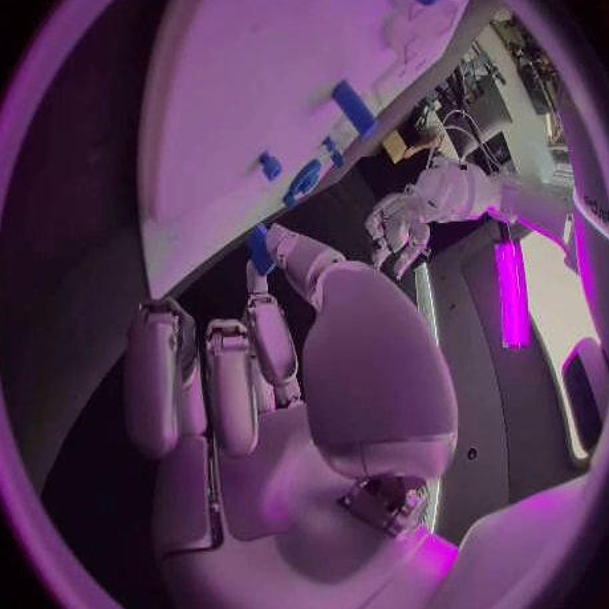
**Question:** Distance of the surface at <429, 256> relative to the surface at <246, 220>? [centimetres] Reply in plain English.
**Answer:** Approximately 312.3 cm.

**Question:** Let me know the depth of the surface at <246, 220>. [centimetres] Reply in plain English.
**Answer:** The depth is 22.4 cm.

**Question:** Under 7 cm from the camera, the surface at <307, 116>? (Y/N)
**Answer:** N.

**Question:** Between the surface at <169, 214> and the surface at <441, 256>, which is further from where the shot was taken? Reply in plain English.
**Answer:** The surface at <441, 256> lies farther out.

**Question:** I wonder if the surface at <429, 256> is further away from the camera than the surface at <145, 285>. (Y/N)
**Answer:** Y.

